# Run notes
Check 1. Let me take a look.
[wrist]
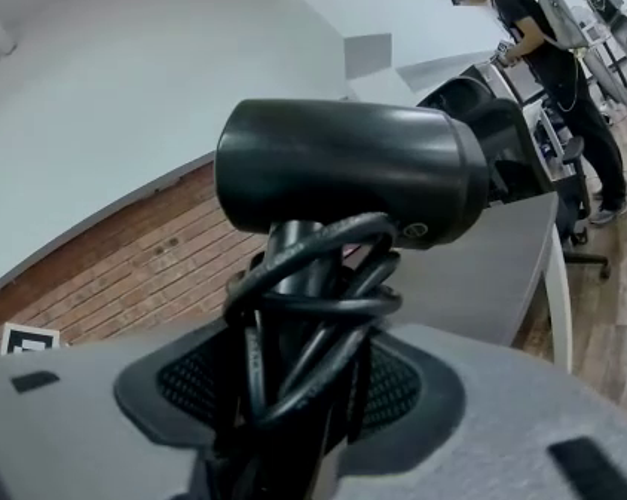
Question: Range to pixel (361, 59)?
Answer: 89.4 centimeters

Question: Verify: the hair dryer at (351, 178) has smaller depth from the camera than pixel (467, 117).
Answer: yes

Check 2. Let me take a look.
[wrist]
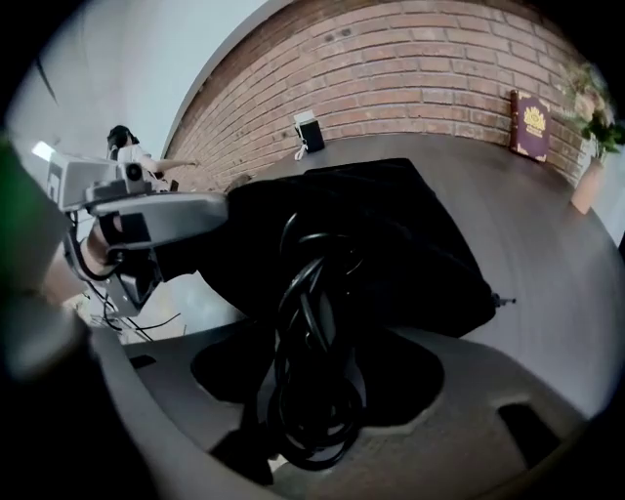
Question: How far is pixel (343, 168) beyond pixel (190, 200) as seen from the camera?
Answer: 23.8 centimeters

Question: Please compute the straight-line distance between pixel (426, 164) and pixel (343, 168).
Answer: 18.1 centimeters

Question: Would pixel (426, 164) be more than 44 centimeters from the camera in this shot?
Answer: no

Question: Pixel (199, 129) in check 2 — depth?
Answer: 92.9 centimeters

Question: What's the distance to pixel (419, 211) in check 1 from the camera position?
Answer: 10.0 centimeters

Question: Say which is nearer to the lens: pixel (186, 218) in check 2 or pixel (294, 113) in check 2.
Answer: pixel (186, 218) in check 2

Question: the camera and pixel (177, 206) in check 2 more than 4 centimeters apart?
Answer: yes

